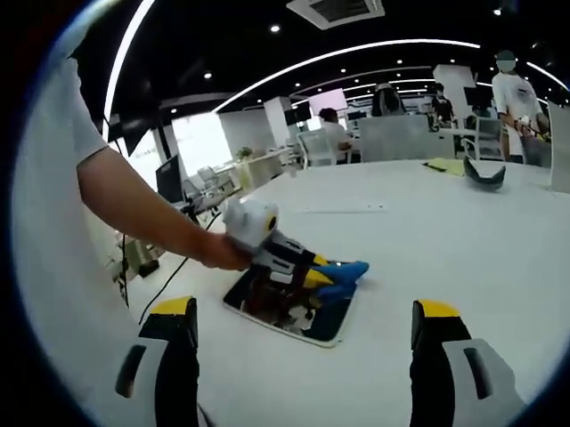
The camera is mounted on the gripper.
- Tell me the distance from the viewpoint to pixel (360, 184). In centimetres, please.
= 69.6
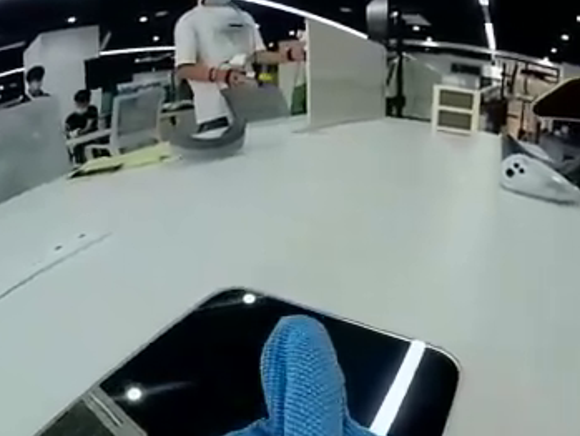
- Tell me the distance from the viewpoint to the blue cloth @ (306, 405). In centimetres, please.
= 10.1
